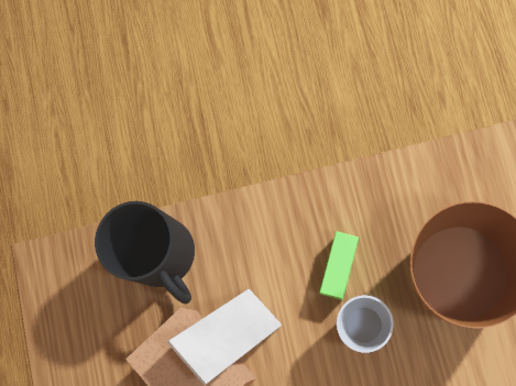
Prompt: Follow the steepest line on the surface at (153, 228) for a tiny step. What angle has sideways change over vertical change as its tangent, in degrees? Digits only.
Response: 89

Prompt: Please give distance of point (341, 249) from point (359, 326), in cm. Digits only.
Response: 8.9

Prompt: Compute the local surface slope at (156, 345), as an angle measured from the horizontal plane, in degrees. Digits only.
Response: 0

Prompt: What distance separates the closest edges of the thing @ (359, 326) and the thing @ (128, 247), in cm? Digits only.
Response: 15.9

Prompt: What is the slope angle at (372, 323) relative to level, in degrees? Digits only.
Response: 0

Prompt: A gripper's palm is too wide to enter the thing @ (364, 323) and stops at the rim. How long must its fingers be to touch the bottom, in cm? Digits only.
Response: 6.5

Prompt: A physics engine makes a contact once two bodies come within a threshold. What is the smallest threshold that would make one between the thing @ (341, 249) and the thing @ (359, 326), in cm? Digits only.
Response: 1.1

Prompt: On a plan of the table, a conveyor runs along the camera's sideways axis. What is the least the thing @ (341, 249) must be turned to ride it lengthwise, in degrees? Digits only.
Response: 74

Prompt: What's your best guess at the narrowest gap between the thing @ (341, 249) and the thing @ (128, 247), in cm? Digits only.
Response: 13.9

